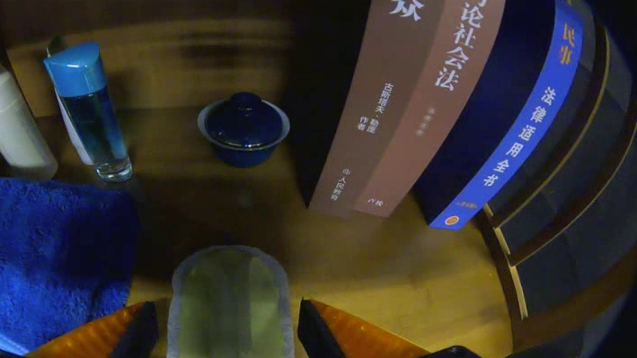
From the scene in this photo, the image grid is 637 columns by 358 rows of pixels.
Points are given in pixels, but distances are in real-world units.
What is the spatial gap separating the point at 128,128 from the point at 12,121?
0.14 metres

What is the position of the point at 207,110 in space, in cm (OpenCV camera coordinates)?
(-9.6, -7.2, 24.5)

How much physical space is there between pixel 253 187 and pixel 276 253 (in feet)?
0.24

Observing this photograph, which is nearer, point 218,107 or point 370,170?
point 370,170

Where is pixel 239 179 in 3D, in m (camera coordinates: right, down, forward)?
(-0.071, 0.000, 0.258)

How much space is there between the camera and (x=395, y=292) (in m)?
0.21

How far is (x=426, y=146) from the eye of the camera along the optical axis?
19.6cm

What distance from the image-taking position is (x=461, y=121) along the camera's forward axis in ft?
0.73

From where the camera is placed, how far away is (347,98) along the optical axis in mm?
163

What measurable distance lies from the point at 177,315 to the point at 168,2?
29.8 centimetres

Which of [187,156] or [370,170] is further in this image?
[187,156]

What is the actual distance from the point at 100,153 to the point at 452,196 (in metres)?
0.30

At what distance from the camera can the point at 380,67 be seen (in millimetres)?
147

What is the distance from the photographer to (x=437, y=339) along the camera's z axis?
0.19m

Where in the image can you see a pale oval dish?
[230,331]

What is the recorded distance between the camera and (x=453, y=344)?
19.0cm

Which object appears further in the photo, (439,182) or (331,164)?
(439,182)

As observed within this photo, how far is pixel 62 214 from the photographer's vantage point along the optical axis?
124mm
